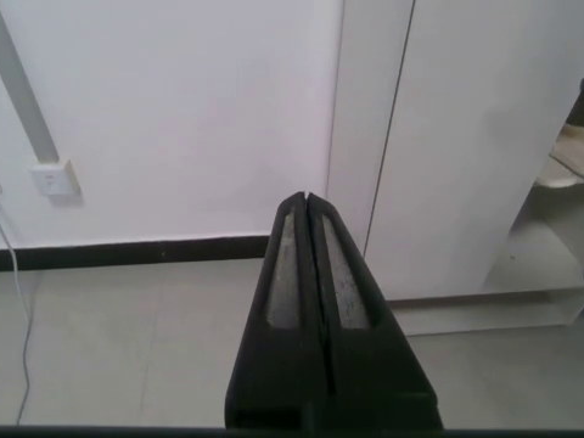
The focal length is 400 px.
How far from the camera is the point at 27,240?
930 mm

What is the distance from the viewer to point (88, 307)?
36.07 inches

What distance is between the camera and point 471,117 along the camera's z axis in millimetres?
563

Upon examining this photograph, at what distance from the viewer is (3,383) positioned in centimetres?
78.5

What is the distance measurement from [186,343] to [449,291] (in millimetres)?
579

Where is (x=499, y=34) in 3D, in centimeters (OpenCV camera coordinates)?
(25.1, -22.4, 49.2)

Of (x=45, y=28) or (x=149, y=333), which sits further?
(x=149, y=333)

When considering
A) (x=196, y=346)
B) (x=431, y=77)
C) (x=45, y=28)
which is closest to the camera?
(x=431, y=77)

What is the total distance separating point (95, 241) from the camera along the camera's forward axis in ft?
3.143

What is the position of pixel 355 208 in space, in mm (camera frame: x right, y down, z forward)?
(103, -17, 663)

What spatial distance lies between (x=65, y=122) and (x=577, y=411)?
1199 mm

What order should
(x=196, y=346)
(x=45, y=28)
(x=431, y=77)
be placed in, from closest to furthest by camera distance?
(x=431, y=77) < (x=45, y=28) < (x=196, y=346)

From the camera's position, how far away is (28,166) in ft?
2.657

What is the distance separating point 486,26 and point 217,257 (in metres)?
0.769

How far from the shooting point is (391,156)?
0.580 m

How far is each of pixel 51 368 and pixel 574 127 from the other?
3.934 ft

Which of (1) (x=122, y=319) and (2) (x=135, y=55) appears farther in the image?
(1) (x=122, y=319)

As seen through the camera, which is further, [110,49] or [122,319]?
[122,319]

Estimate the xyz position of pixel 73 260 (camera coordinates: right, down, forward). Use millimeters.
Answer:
(-556, 106, 969)

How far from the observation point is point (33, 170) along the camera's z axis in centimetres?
79.6

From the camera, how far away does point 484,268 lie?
0.800 metres

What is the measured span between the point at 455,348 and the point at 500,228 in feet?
1.102

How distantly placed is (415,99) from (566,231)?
0.638 m
